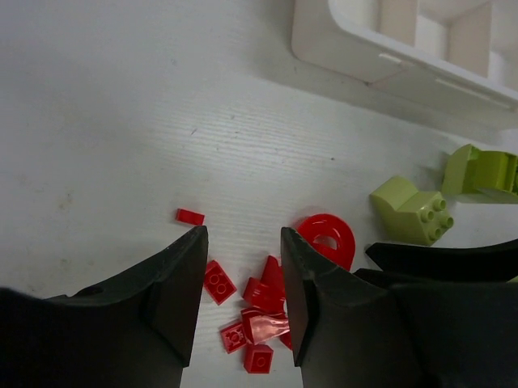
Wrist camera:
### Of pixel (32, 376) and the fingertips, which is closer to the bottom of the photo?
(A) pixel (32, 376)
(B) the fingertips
(A) pixel (32, 376)

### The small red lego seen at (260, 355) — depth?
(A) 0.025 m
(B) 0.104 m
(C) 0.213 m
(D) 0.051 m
(C) 0.213 m

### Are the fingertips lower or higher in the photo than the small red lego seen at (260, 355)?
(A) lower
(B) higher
(B) higher

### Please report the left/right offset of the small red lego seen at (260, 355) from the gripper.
0.005 m right.

